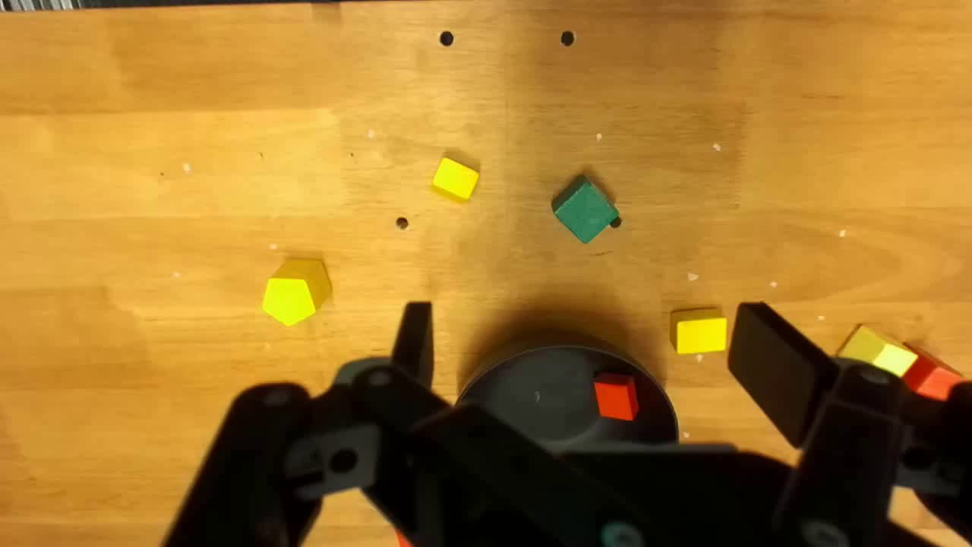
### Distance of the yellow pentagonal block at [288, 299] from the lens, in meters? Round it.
0.40 meters.

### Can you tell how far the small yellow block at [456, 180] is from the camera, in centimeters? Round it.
39 centimeters.

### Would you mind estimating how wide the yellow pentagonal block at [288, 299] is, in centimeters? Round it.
6 centimeters.

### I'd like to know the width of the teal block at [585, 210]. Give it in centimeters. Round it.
4 centimeters.

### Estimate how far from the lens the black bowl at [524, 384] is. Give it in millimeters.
465 millimeters.

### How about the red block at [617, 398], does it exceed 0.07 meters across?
No.

